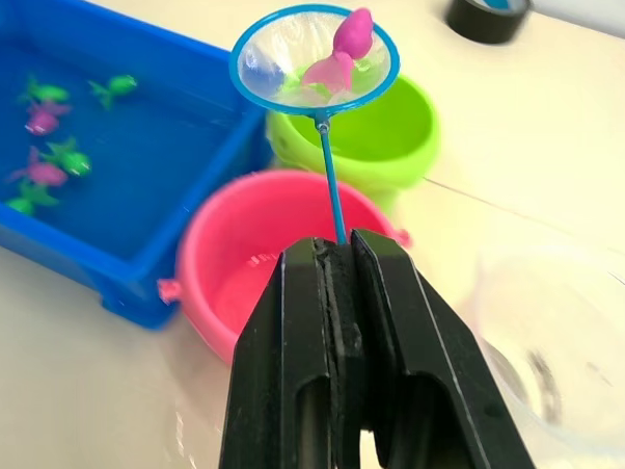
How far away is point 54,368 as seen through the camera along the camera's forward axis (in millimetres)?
247

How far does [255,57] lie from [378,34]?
58 millimetres

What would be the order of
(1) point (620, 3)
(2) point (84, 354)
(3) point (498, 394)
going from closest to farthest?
(3) point (498, 394), (2) point (84, 354), (1) point (620, 3)

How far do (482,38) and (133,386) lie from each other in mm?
579

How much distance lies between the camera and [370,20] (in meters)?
0.182

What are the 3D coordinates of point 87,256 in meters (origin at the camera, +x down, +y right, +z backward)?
(0.012, -0.127, -0.227)

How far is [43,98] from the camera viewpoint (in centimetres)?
34.8

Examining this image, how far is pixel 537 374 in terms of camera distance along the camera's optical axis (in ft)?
0.898

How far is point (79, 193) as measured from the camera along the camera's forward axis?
300 mm

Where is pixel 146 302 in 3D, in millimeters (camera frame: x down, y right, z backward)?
(42, -104, -253)

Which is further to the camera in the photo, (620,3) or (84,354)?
(620,3)

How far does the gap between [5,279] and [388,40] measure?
28.2cm

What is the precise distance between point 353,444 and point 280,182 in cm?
19.4

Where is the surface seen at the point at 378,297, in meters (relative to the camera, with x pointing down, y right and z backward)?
(0.010, 0.011, -0.066)

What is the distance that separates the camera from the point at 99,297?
0.889 feet

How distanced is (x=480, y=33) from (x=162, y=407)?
1.891ft

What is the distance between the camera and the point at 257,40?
18.8 centimetres

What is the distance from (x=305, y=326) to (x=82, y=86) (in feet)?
1.315

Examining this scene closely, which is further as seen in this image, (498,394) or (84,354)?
(84,354)

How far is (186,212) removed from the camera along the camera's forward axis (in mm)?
244

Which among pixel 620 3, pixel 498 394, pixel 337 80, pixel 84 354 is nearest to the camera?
pixel 498 394

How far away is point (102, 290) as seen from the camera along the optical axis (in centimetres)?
25.3

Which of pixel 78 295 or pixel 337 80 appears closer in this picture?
pixel 337 80
